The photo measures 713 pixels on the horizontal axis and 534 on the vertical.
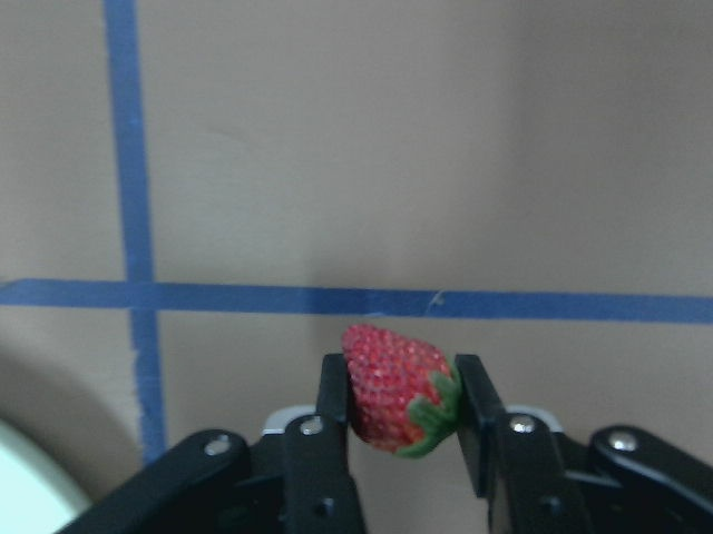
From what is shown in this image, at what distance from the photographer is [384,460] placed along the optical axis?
17.8 centimetres

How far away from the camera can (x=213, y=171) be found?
156mm

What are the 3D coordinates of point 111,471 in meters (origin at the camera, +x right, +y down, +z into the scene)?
(-0.086, 0.070, 0.175)

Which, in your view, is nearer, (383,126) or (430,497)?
(383,126)

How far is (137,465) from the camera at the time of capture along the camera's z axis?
175mm

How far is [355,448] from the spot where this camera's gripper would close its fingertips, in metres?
0.034

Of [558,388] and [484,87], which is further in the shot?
[558,388]

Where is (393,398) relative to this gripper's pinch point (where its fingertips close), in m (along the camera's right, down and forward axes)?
(-0.005, -0.006, -0.031)

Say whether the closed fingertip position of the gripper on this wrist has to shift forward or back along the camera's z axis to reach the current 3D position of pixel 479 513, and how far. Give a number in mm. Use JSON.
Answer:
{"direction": "forward", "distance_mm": 24}

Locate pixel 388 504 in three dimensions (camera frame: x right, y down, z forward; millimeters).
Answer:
(8, 83, 181)

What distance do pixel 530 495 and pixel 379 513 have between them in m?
0.112

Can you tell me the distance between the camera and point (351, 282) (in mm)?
164

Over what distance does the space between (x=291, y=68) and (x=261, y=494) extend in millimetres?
112

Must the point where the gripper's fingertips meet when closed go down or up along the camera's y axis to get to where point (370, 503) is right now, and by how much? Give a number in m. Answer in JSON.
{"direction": "down", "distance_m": 0.044}

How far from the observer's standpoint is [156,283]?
163 mm

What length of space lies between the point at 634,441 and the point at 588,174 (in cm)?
8.5

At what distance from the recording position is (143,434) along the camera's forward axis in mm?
173

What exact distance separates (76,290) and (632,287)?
17.6 cm

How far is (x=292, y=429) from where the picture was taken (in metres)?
0.110

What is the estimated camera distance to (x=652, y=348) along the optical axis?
0.171 metres

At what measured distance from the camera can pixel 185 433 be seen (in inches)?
6.83

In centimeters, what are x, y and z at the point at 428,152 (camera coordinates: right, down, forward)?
(1.9, -3.4, 15.6)

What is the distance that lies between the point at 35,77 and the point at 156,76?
35 mm

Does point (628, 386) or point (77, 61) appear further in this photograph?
point (628, 386)
